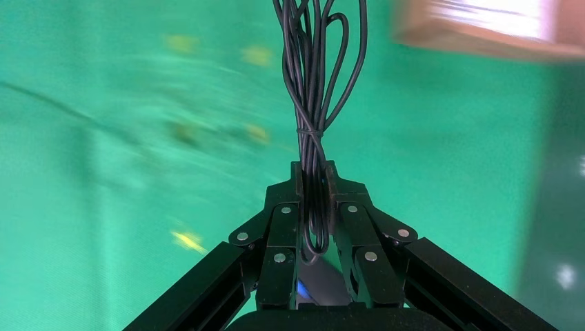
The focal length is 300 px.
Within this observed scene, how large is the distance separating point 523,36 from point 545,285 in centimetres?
29.3

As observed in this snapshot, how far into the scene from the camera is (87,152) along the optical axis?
0.663 feet

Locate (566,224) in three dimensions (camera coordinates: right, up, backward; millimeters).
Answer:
(316, -65, -347)

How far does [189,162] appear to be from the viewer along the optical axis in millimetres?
226

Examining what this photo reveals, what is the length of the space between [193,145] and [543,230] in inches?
15.36

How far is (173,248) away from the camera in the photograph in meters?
0.234

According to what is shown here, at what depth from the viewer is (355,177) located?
280 millimetres

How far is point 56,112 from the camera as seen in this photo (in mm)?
192

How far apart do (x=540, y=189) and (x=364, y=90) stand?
23.7cm

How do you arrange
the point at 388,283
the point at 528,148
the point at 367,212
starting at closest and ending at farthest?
the point at 388,283, the point at 367,212, the point at 528,148

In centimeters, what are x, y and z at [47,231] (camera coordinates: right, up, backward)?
(-16.9, -4.3, -20.3)

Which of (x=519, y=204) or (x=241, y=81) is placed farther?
(x=519, y=204)

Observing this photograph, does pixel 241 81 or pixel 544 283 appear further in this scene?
pixel 544 283

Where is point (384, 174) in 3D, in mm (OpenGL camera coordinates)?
(87, -5, -290)

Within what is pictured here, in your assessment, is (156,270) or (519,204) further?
(519,204)

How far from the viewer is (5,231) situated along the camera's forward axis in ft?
0.639

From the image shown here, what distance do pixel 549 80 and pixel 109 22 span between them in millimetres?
394

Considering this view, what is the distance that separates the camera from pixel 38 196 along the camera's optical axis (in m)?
0.197

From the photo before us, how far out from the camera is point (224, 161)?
0.773 ft

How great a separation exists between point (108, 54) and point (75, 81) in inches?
1.07

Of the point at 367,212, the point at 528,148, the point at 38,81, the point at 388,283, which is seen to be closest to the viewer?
the point at 388,283

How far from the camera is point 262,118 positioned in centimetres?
24.0
